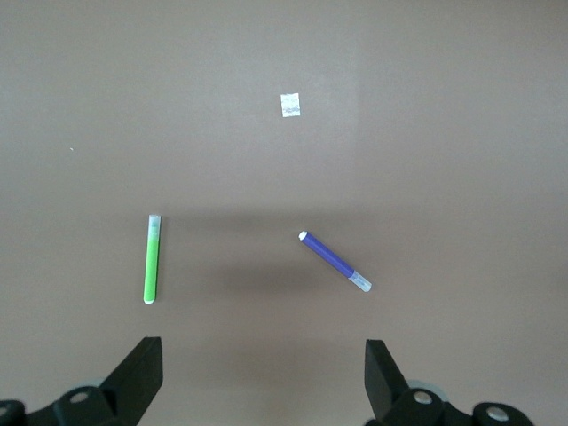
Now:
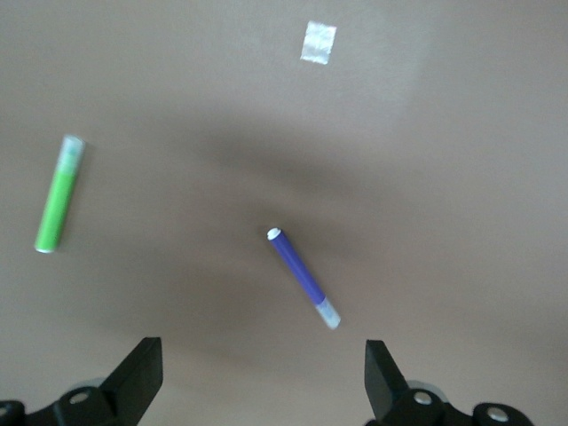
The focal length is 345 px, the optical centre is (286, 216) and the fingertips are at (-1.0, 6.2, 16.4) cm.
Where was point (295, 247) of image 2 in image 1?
[320, 240]
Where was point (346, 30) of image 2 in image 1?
[305, 92]
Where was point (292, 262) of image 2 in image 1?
[322, 251]
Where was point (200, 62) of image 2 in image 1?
[221, 140]
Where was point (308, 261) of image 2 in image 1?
[332, 247]
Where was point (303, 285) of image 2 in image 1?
[335, 264]
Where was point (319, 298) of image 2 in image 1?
[350, 272]
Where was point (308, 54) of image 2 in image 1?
[287, 113]
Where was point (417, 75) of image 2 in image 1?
[358, 102]
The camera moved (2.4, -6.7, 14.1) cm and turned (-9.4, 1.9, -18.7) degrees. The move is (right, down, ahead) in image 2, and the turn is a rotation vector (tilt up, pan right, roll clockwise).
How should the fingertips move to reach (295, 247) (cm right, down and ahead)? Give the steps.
Match in image 1: (320, 240)
Lens distortion: small
Without the rotation = (320, 240) rotated by (9.4, -1.9, 18.7) degrees = (308, 192)
Disparity in y = 192 - 247 = -55 px
Pixels from centre = 192 - 216 = -24 px
Depth = (focal length · move down - pixels from centre · move ahead) / disparity = (345 · (-6.7) - (-24) · 14.1) / (-55) = (-2311.5 - (-338.4)) / (-55) = -1973.1 / (-55) = 35.9 cm
Right of the camera = (x - centre x) · depth / focal length = (295 - 286) · 35.9 / 345 = 0.9 cm
Down from the camera = (y - centre y) · depth / focal length = (247 - 216) · 35.9 / 345 = 3.2 cm
From the fingertips = (right, down, depth) - fingertips = (0.9, 3.2, 35.9) - (-1.0, 6.2, 16.4) = (1.9, -3.0, 19.5) cm
If I closed now, would that point be between the fingertips? no
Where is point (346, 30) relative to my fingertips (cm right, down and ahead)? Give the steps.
Match in image 1: (305, 92)
Lens distortion: small
Without the rotation = (305, 92) rotated by (9.4, -1.9, 18.7) degrees = (346, 37)
Disparity in y = 37 - 30 = 7 px, too small to triangulate
Estimated depth ≈ 29.0 cm
Right of the camera ≈ 5.1 cm
Down from the camera ≈ -15.8 cm
From the fingertips = (right, down, depth) - fingertips = (5.1, -15.8, 29.0) - (-1.0, 6.2, 16.4) = (6.1, -22.0, 12.6) cm
If I closed now, would that point be between the fingertips? no
